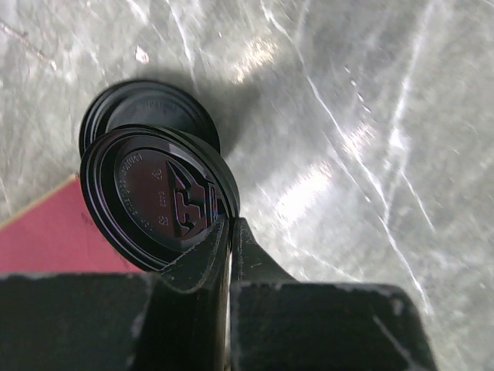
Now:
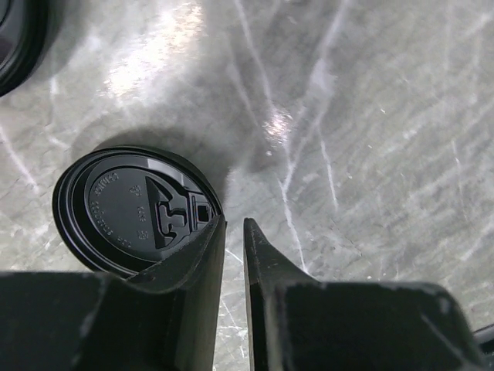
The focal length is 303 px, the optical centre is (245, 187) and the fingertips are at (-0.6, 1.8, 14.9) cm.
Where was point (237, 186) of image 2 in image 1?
[347, 227]
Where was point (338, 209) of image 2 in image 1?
[435, 231]
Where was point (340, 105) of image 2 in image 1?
[417, 155]
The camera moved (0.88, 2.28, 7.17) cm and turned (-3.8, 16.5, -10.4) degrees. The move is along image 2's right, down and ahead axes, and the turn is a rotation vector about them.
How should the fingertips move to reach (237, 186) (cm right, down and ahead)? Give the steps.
Same point in image 1: (347, 227)
Lens distortion: small
Corrected for the turn = (347, 227) rotated by (3.8, -16.5, 10.4) degrees = (250, 214)
Shift in y = 214 - 186 = 28 px
Pixels from centre = 214 - 187 = 27 px
Depth = (focal length * move down - pixels from centre * move ahead) / shift = (303 * 2.28 - 27 * 7.17) / 28 = (690.84 - 193.59) / 28 = 497.25 / 28 = 17.8 cm
Right of the camera = (x - centre x) * depth / focal length = (237 - 245) * 17.8 / 303 = -0.5 cm
Down from the camera = (y - centre y) * depth / focal length = (186 - 187) * 17.8 / 303 = -0.1 cm
From the fingertips = (right, down, depth) - fingertips = (-0.5, -0.1, 17.8) - (-0.6, 1.8, 14.9) = (0.1, -1.9, 2.9) cm
Between the fingers? no
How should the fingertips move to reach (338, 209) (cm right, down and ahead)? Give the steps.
Same point in image 1: (435, 231)
Lens distortion: small
Corrected for the turn = (435, 231) rotated by (3.8, -16.5, 10.4) degrees = (321, 229)
Shift in y = 229 - 209 = 20 px
Pixels from centre = 229 - 187 = 42 px
Depth = (focal length * move down - pixels from centre * move ahead) / shift = (303 * 2.28 - 42 * 7.17) / 20 = (690.84 - 301.14) / 20 = 389.7 / 20 = 19.5 cm
Right of the camera = (x - centre x) * depth / focal length = (338 - 245) * 19.5 / 303 = 6.0 cm
Down from the camera = (y - centre y) * depth / focal length = (209 - 187) * 19.5 / 303 = 1.4 cm
From the fingertips = (right, down, depth) - fingertips = (6.0, 1.4, 19.5) - (-0.6, 1.8, 14.9) = (6.6, -0.4, 4.6) cm
Between the fingers? no
